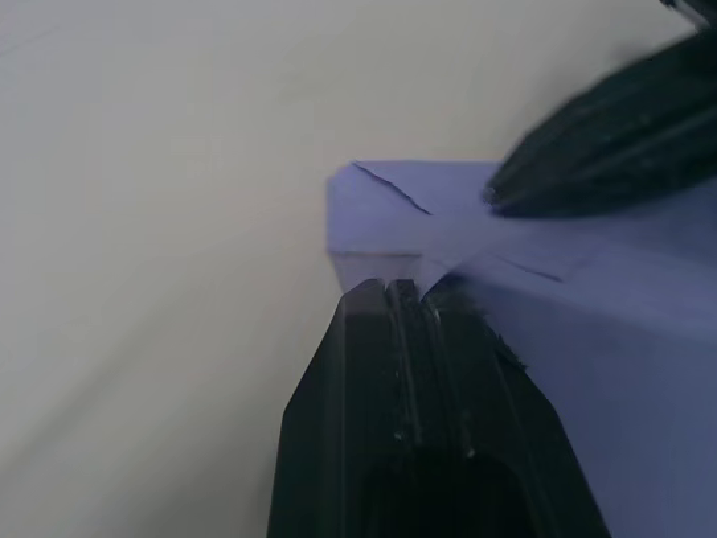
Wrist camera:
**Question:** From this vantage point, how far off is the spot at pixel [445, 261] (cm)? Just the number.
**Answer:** 11.6

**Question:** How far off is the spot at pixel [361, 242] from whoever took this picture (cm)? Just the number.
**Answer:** 12.1

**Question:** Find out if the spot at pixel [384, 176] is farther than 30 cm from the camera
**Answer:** No.

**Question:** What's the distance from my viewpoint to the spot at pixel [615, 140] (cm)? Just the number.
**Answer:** 12.0

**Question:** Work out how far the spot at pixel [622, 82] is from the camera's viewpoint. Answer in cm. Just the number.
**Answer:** 12.8

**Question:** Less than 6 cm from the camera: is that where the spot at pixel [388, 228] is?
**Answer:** No.

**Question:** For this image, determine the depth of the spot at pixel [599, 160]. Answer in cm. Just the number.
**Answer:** 11.9

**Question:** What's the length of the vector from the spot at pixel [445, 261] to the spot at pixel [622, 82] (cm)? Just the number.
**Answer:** 6.6

